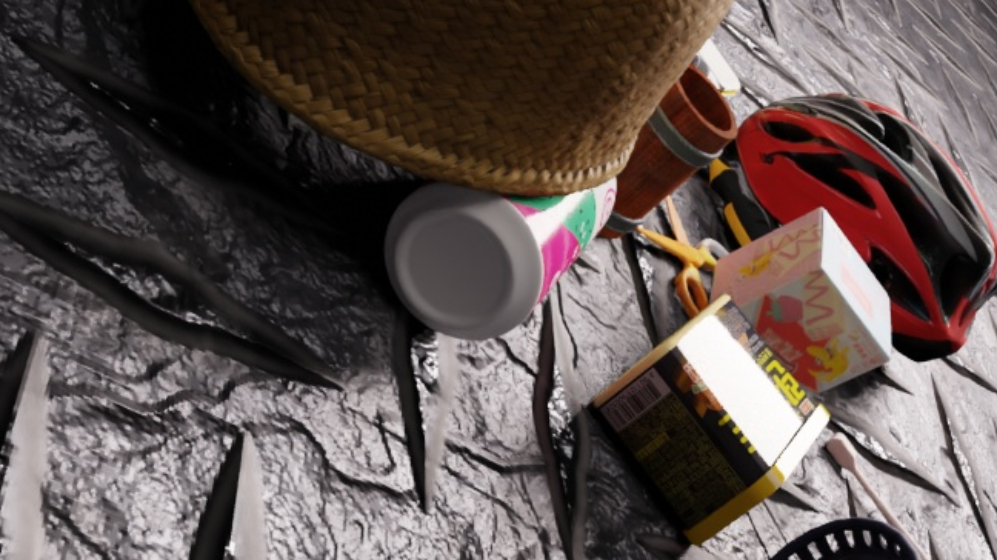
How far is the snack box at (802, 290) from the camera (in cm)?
99.8
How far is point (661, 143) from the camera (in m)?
0.938
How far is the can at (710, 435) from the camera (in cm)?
85.2
